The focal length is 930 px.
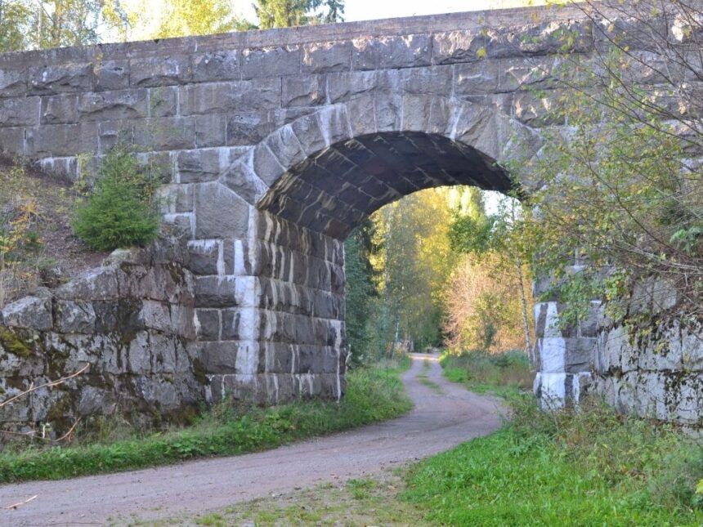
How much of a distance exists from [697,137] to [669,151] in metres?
0.52

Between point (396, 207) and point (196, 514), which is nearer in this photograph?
point (196, 514)

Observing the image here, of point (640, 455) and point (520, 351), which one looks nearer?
point (640, 455)

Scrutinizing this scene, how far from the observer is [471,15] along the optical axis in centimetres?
1162

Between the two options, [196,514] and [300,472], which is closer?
[196,514]

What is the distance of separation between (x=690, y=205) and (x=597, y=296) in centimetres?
276

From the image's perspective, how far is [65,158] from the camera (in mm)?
12953

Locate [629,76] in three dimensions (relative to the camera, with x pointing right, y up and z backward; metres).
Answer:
(3.10, 2.09, -10.34)

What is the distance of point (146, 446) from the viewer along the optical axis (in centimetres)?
939

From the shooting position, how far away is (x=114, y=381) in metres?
10.1

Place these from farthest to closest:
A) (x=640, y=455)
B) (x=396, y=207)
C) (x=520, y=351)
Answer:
1. (x=396, y=207)
2. (x=520, y=351)
3. (x=640, y=455)

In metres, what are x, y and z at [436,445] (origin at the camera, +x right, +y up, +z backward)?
(1.04, -2.23, -11.32)

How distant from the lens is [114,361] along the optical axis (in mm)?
10141

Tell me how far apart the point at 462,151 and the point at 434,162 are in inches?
49.9

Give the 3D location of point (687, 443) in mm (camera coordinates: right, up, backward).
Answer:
(2207, -1180, -6082)

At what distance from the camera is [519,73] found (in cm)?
1135

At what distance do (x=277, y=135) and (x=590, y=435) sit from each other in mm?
5983

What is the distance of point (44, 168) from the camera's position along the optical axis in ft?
42.9

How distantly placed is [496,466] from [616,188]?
2.44m

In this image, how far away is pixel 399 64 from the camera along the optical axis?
1171 centimetres

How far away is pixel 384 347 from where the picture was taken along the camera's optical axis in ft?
138

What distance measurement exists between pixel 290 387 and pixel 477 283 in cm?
3271

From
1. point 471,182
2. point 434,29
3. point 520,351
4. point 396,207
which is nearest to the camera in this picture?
point 434,29
